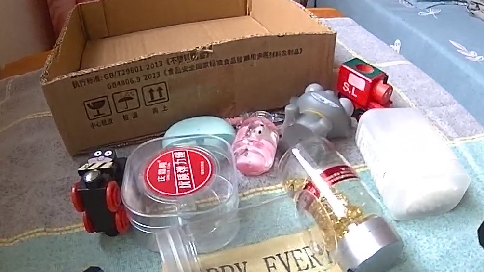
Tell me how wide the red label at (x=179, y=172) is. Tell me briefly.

About 4.5cm, judging by the image.

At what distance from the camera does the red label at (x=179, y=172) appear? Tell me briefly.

Looks like 22.9cm.

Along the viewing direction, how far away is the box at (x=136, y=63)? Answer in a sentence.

It's roughly 25.7cm from the lens.

